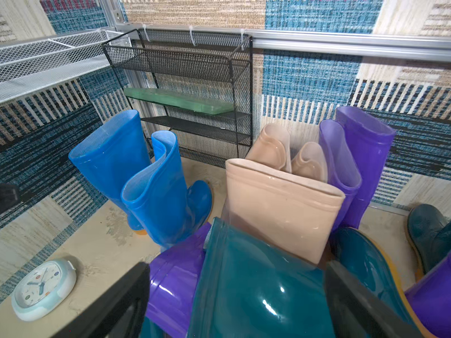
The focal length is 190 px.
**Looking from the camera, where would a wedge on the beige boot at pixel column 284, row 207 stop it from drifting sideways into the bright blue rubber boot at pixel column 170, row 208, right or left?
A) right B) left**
B

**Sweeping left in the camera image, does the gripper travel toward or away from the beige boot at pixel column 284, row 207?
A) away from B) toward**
A

